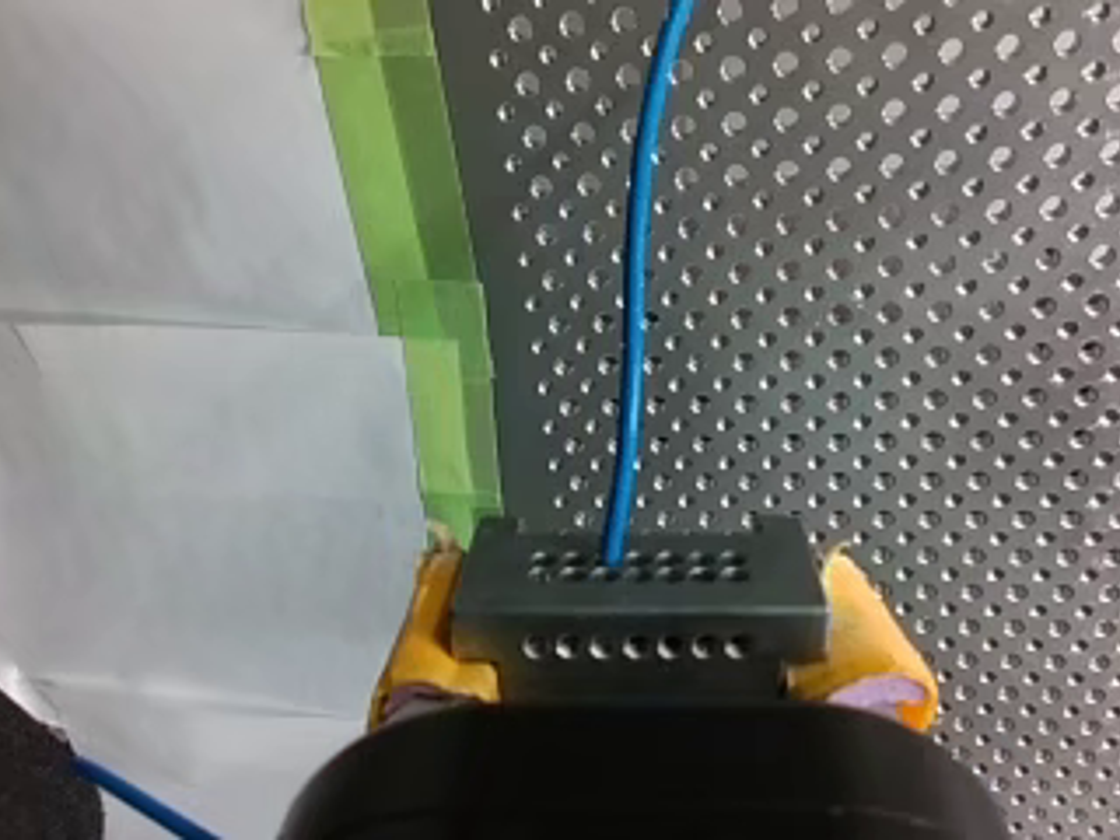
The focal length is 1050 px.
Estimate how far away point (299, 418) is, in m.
0.507
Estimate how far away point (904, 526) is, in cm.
48.3
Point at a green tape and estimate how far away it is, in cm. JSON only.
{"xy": [365, 36], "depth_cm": 41.4}
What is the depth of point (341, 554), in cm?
54.5
